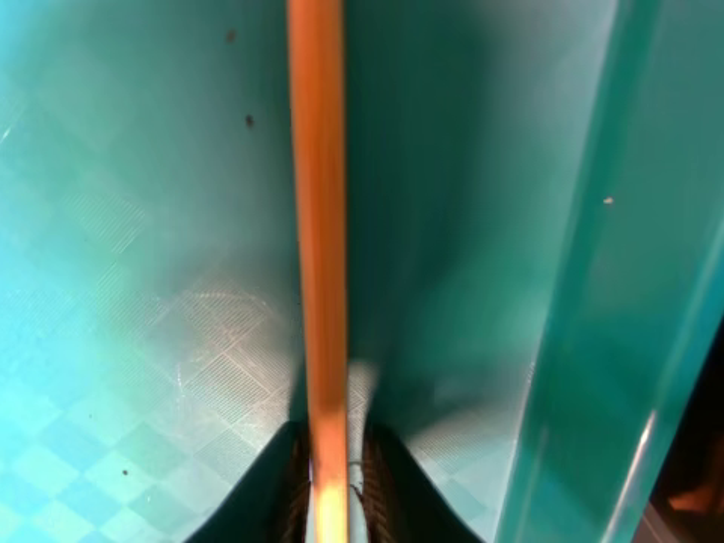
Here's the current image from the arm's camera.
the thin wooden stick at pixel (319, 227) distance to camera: 7.5 cm
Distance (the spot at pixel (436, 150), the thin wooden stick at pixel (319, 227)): 2.1 cm
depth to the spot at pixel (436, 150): 7.3 cm
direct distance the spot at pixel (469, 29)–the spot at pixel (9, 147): 7.3 cm
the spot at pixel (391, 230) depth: 7.8 cm
